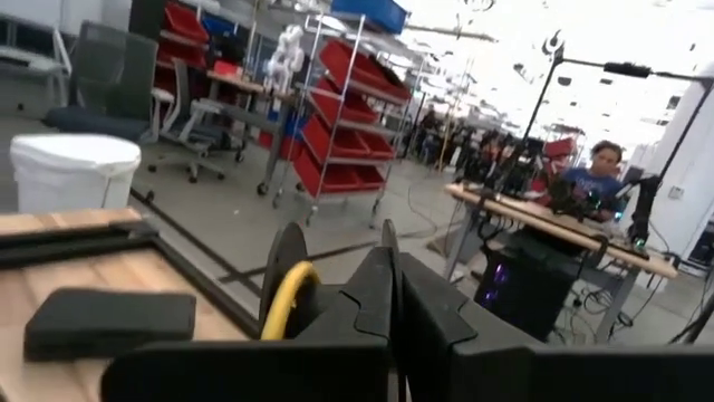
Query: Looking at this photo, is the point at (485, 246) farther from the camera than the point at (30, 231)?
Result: Yes.
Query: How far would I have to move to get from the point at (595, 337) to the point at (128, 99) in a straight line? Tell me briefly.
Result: The distance is about 353 cm.
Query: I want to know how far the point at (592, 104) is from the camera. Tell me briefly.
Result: Somewhere near 382 cm.
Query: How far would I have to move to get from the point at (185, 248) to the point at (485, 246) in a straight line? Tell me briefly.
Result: I'd say 194 cm.
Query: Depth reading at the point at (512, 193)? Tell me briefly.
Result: I'd estimate 260 cm.
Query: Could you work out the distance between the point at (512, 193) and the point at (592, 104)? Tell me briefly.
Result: Best guess: 210 cm.
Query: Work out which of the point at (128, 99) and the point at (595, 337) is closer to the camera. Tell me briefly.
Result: The point at (595, 337) is in front.
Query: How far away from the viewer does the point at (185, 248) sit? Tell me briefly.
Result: Around 217 cm.
